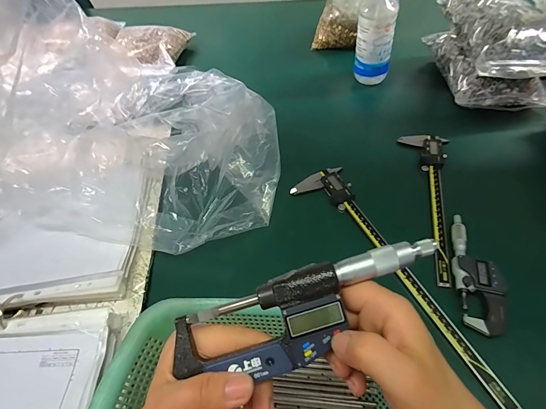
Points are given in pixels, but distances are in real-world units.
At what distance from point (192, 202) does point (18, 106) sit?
329 millimetres

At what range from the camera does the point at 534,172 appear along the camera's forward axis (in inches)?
20.07

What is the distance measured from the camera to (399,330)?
0.17 metres

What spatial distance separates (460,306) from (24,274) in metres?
0.59

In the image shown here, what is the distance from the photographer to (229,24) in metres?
0.92

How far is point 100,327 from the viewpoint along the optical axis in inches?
14.40

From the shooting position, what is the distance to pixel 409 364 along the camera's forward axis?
0.484 feet

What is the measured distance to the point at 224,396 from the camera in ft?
0.57

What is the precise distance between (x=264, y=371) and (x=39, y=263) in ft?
1.49

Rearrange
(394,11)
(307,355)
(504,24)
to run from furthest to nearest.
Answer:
1. (394,11)
2. (504,24)
3. (307,355)

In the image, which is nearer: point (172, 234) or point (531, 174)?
point (172, 234)

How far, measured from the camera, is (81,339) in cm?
36.1

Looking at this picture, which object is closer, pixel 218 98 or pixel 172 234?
pixel 172 234

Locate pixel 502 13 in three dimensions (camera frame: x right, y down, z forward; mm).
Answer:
(384, -317, 514)

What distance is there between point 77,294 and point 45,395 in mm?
110

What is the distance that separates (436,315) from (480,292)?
6.3cm

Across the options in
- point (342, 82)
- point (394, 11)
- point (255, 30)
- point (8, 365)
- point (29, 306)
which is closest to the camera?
point (8, 365)

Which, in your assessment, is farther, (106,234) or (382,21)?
(382,21)

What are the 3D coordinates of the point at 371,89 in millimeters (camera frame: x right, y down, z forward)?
(225, -258, 716)

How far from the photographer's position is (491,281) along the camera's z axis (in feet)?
1.14

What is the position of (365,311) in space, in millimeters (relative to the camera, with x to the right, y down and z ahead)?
(58, 66, 186)

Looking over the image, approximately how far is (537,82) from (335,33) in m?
0.42

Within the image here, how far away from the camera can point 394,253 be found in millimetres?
192
